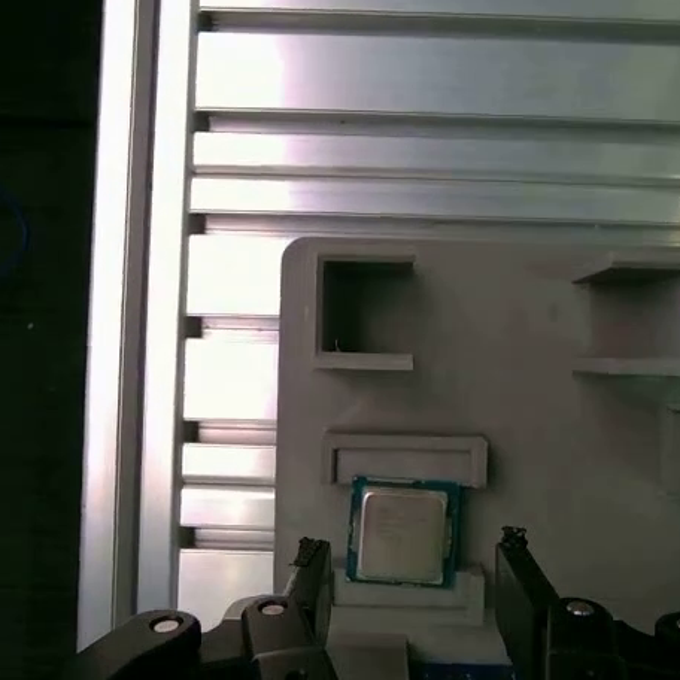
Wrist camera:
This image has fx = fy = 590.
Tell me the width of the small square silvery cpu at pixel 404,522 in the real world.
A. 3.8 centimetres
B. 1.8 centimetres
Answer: A
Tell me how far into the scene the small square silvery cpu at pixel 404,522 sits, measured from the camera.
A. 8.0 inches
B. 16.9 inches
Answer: A
